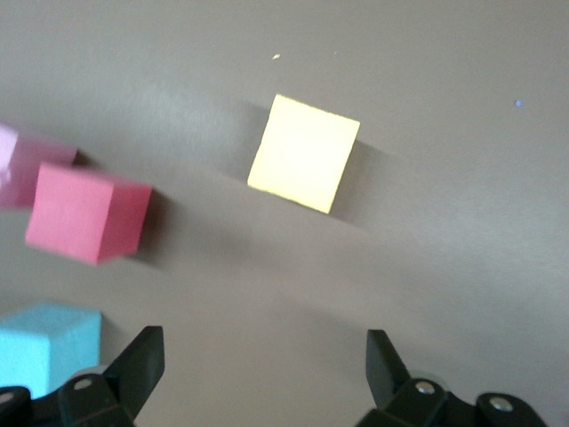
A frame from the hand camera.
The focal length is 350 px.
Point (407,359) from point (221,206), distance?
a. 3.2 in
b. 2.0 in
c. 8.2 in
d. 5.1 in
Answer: c
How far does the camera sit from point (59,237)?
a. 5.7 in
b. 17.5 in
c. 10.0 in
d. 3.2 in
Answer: c
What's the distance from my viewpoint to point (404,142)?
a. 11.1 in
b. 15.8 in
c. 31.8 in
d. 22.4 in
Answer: a
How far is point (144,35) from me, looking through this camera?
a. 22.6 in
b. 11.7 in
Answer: b
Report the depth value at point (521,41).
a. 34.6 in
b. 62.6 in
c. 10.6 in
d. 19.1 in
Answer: c
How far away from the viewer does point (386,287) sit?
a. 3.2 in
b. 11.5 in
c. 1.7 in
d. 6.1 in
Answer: b
